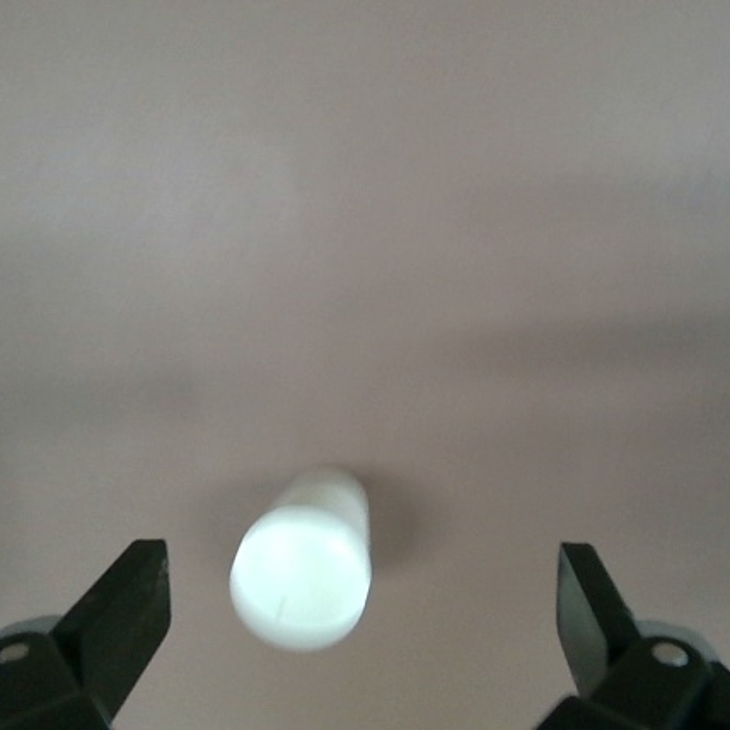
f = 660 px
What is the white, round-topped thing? A white cylindrical object
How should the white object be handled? Grip it gently around its sides so it doesn't tip over.
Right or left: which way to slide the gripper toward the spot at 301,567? Left
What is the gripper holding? The gripper is open and isn't holding anything.
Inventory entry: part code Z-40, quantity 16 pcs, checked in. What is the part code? Z-40
